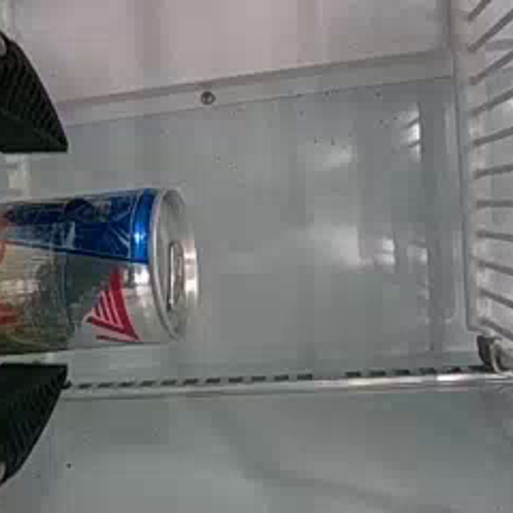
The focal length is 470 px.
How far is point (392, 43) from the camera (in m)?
0.272
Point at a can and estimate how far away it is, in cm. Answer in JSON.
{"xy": [54, 274], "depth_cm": 13.8}
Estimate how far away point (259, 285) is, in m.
0.305
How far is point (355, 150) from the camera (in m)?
0.289
